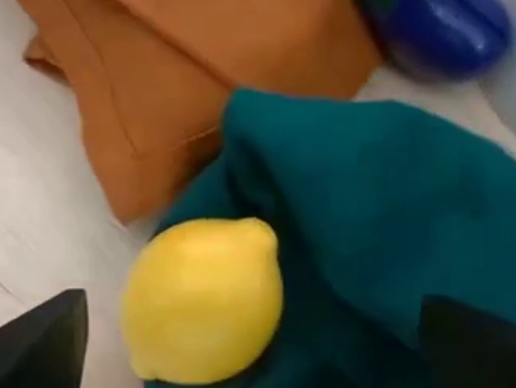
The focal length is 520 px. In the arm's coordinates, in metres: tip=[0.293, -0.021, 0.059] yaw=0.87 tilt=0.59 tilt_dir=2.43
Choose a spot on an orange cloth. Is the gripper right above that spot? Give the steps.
Orange cloth: pixel (185, 18)
Where the gripper would land: (242, 321)
Offset right in the picture ≈ -0.016 m
Offset up in the picture ≈ 0.091 m
Picture right, in the arm's axes = (cos(yaw), sin(yaw)) = (cos(0.87), sin(0.87)) = (0.645, 0.764)
Picture up, in the arm's axes = (-sin(yaw), cos(yaw)) = (-0.764, 0.645)
Move = offset right × picture right + offset up × picture up = -0.016 × (0.645, 0.764) + 0.091 × (-0.764, 0.645) = (-0.080, 0.046) m
Target = tip + move = (0.293, -0.021) + (-0.080, 0.046) = (0.213, 0.025) m
Distance to move = √((-0.080)² + 0.046²) = 0.092 m
Lined up (within 0.02 m)? 0.092 ≥ 0.02, so no
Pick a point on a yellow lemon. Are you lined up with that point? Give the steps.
Yellow lemon: pixel (203, 293)
Where the gripper would land: (242, 321)
Offset right in the picture ≈ -0.010 m
Offset up in the picture ≈ 0.007 m
Picture right, in the arm's axes = (cos(yaw), sin(yaw)) = (cos(0.87), sin(0.87)) = (0.645, 0.764)
Picture up, in the arm's axes = (-sin(yaw), cos(yaw)) = (-0.764, 0.645)
Move = offset right × picture right + offset up × picture up = -0.010 × (0.645, 0.764) + 0.007 × (-0.764, 0.645) = (-0.012, -0.003) m
Target = tip + move = (0.293, -0.021) + (-0.012, -0.003) = (0.281, -0.024) m
Distance to move = √((-0.012)² + (-0.003)²) = 0.012 m
Lined up (within 0.02 m)? 0.012 < 0.02, so yes
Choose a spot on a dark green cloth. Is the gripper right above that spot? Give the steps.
Dark green cloth: pixel (412, 216)
Where the gripper would land: (242, 321)
Offset right in the picture ≈ 0.043 m
Offset up in the picture ≈ 0.025 m
Picture right, in the arm's axes = (cos(yaw), sin(yaw)) = (cos(0.87), sin(0.87)) = (0.645, 0.764)
Picture up, in the arm's axes = (-sin(yaw), cos(yaw)) = (-0.764, 0.645)
Move = offset right × picture right + offset up × picture up = 0.043 × (0.645, 0.764) + 0.025 × (-0.764, 0.645) = (0.009, 0.049) m
Target = tip + move = (0.293, -0.021) + (0.009, 0.049) = (0.302, 0.028) m
Distance to move = √(0.009² + 0.049²) = 0.050 m
Lined up (within 0.02 m)? 0.050 ≥ 0.02, so no
